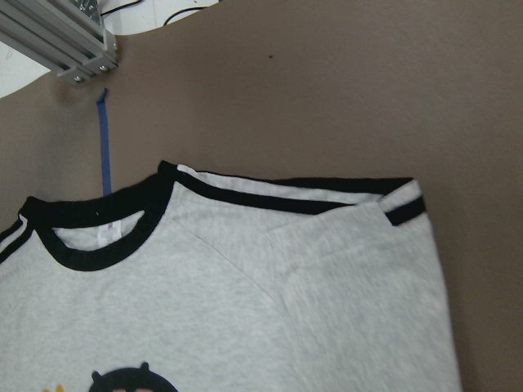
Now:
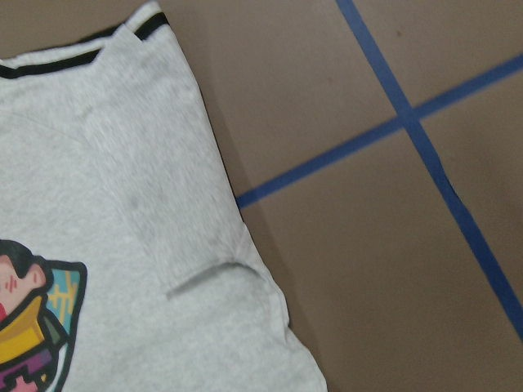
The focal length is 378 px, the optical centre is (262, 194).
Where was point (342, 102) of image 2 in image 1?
out of view
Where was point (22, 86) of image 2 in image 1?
[214, 210]
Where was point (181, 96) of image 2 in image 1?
[424, 302]
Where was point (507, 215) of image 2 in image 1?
out of view
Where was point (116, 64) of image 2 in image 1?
[343, 232]
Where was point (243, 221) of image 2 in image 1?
out of view
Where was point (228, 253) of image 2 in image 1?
out of view
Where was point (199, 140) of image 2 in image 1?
[440, 367]
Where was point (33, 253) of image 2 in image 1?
out of view
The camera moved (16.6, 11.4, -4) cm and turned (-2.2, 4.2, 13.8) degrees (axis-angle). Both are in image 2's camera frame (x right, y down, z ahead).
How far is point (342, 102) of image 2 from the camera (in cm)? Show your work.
Same point in image 1: out of view, so can't triangulate
Depth by eye ≈ 26.9 cm
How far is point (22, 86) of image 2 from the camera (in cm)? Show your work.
Same point in image 1: (214, 210)
Lens distortion: small
Corrected for the turn = (214, 210) rotated by (2.2, -4.2, -13.8) degrees = (189, 210)
Disparity in x = 189 - 22 = 167 px
Pixels from centre = 189 - 262 = -73 px
Depth = (focal length · move right - pixels from centre · move ahead) / disparity = (378 · 16.6 - (-73) · (-4)) / 167 = (6274.8 - 292) / 167 = 5982.8 / 167 = 35.8 cm
